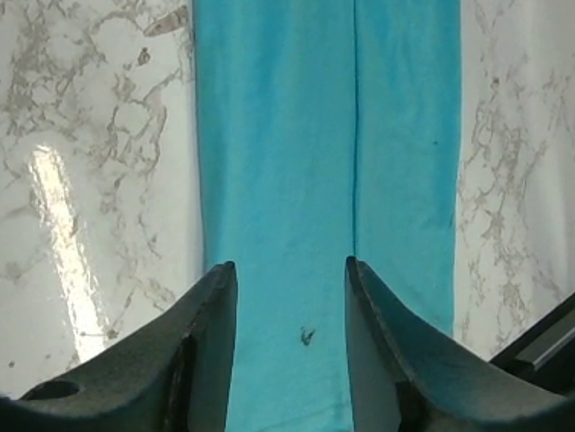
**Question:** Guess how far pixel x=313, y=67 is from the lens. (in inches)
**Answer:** 13.0 inches

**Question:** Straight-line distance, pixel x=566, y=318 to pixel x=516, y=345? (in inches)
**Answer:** 3.9 inches

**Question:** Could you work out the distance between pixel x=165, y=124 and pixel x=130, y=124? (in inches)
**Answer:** 0.7 inches

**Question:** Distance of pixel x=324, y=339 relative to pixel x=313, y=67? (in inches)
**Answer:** 6.4 inches

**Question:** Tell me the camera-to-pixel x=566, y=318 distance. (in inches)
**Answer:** 23.4 inches

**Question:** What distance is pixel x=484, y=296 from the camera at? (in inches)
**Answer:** 19.1 inches

